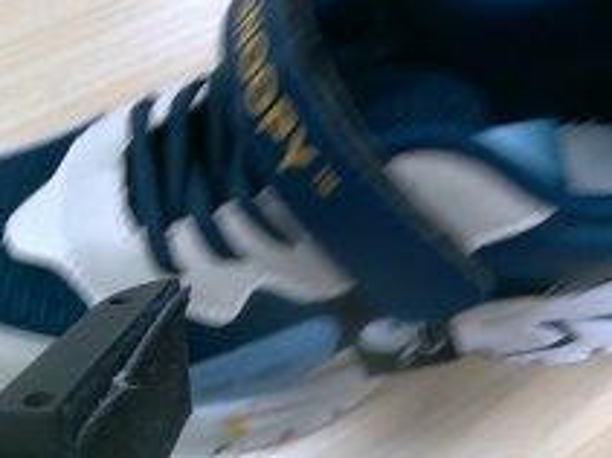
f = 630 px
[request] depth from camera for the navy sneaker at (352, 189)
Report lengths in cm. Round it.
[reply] 11 centimetres.
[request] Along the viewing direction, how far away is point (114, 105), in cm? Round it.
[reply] 23 centimetres.
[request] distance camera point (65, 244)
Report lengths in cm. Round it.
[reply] 15 centimetres.
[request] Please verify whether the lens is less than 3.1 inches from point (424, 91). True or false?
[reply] False.
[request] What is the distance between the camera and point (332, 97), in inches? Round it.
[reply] 4 inches.
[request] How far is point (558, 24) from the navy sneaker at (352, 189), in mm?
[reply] 72 millimetres.
